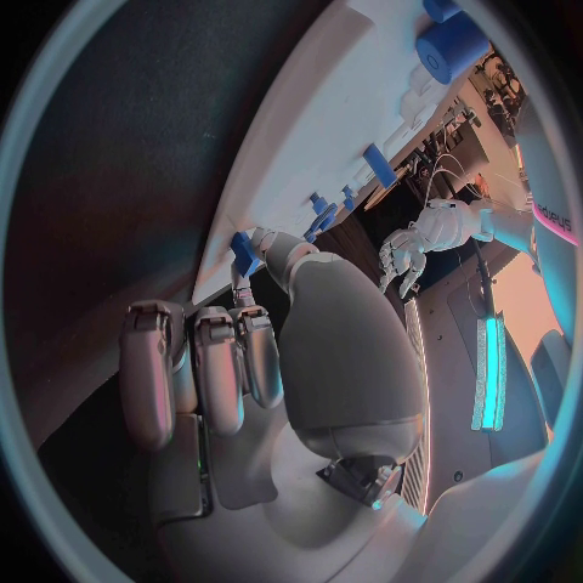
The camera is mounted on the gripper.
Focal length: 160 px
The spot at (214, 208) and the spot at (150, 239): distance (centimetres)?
4.2cm
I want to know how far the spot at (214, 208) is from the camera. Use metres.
0.093m
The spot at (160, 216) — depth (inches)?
2.5in
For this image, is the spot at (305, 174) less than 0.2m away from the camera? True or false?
True
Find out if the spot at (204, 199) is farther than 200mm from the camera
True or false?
False
